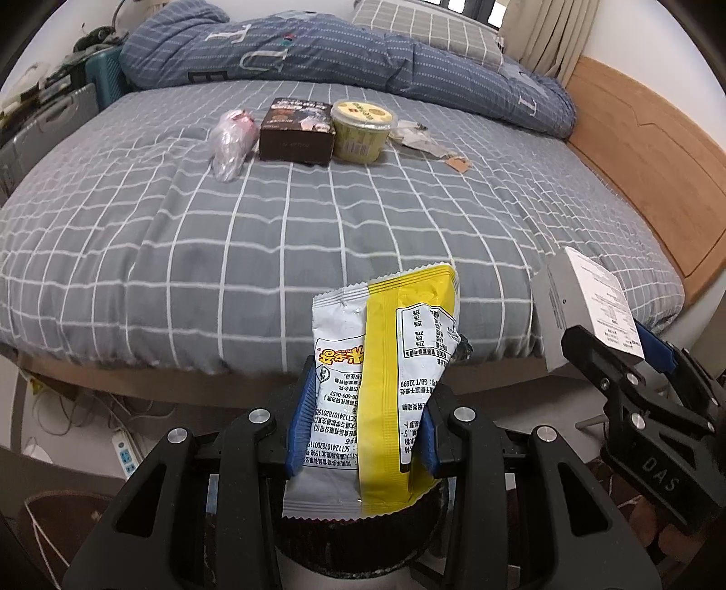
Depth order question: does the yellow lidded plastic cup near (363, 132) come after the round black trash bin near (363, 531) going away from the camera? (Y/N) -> N
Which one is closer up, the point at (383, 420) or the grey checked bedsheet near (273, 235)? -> the point at (383, 420)
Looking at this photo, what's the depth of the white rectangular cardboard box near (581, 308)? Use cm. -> 11.3cm
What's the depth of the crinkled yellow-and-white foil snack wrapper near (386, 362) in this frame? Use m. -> 0.101m
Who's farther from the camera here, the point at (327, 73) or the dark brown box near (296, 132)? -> the point at (327, 73)
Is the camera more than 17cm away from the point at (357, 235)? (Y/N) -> Y
